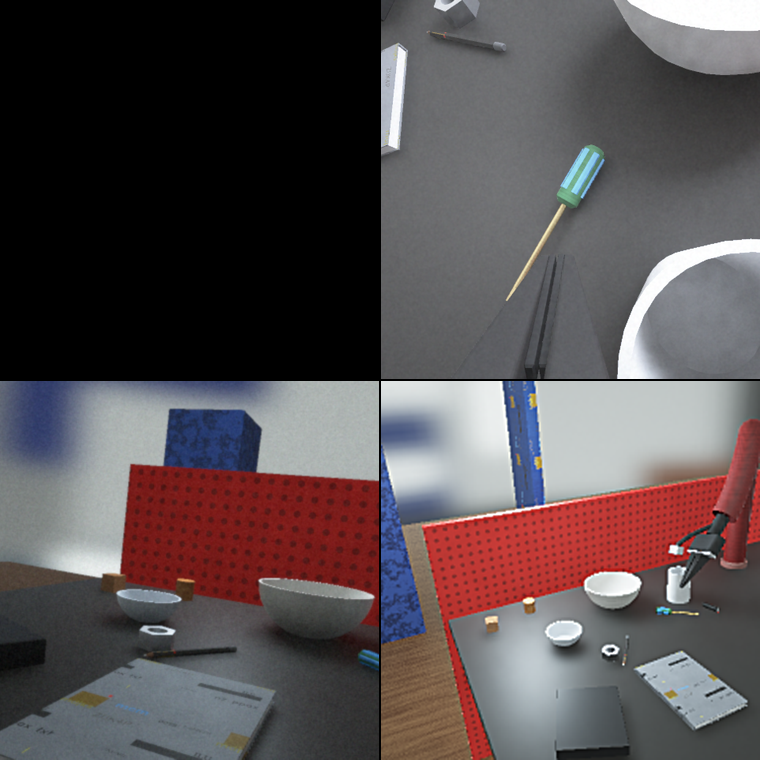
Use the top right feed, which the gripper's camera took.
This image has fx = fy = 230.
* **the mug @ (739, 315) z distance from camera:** 0.118m.
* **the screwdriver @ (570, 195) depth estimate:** 0.159m.
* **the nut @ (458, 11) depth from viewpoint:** 0.268m.
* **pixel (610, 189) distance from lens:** 0.168m.
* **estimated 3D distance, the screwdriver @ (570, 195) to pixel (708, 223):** 0.091m.
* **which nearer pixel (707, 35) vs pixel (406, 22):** Pixel (707, 35).
